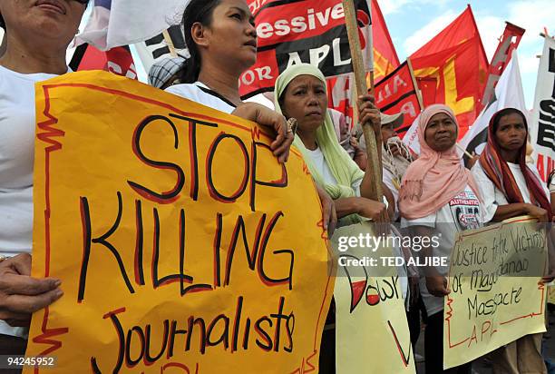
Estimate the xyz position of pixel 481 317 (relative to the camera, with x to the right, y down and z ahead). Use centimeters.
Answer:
(106, 68, 258)

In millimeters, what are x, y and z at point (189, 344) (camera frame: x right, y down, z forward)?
(-204, 364, 1143)

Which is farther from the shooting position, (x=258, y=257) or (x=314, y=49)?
(x=314, y=49)

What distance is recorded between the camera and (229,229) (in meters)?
1.25

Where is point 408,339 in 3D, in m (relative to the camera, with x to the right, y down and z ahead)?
(0.50, 0.57, 1.87)

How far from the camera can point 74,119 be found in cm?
104

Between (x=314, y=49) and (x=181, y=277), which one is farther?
(x=314, y=49)

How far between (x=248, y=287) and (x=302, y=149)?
826 millimetres

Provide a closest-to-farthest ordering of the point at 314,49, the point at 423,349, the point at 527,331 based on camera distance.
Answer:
the point at 527,331
the point at 314,49
the point at 423,349

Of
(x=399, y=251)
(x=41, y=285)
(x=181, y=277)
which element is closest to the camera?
(x=41, y=285)

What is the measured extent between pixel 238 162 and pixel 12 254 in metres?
0.57

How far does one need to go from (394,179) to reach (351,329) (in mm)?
1689

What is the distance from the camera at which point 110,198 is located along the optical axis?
1.06 meters

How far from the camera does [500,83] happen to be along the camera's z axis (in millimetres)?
5594

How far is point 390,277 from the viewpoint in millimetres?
1906

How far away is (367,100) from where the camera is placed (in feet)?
6.47

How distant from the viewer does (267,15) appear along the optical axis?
150 inches

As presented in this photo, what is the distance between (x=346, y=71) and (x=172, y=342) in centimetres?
290

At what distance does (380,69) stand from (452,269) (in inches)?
251

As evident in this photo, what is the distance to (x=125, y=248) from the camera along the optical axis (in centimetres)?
106

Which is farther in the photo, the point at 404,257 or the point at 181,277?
the point at 404,257

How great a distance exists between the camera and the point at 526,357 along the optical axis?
2918 millimetres

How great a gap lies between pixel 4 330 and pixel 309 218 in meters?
0.82
